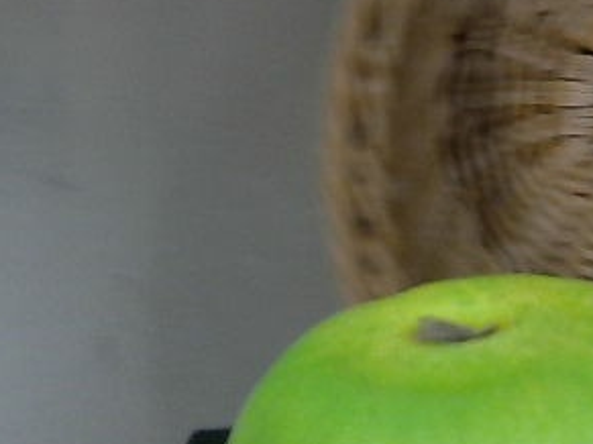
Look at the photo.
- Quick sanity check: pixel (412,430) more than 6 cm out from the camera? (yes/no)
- yes
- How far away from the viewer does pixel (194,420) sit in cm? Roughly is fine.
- 33 cm or so.
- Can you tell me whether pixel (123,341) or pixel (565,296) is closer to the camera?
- Pixel (565,296) is nearer the lens.
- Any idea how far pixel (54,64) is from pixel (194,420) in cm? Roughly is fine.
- Estimated: 13 cm.
